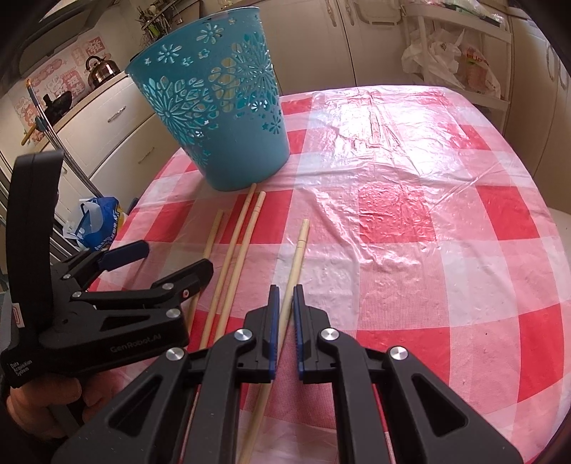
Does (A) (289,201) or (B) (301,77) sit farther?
(B) (301,77)

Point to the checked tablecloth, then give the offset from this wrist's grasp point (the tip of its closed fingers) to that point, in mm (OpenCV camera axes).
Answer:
(428, 228), offset (96, -44, -1)

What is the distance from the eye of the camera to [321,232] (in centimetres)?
15.4

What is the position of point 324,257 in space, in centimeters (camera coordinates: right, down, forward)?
(2.5, 1.2, 14.1)

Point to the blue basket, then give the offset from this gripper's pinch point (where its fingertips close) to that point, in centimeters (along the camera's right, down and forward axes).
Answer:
[214, 118], offset (-5.6, -12.9, 1.4)

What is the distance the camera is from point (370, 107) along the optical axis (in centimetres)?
24.5

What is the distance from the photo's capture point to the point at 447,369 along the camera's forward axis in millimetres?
76

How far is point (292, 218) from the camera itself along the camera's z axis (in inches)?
6.66

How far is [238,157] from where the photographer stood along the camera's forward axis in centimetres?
18.0

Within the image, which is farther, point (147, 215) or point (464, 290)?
point (147, 215)

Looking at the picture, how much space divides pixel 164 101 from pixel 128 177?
1.192 metres

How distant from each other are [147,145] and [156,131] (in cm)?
11.1

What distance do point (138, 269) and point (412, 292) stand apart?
0.239 meters

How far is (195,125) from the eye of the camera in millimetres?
145

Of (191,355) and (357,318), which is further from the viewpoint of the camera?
(357,318)

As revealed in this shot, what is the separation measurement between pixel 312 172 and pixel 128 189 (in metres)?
1.237

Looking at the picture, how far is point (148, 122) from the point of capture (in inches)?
39.17

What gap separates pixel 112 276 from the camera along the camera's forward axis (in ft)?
0.631

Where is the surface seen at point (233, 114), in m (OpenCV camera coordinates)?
(-0.041, -0.096, 0.146)
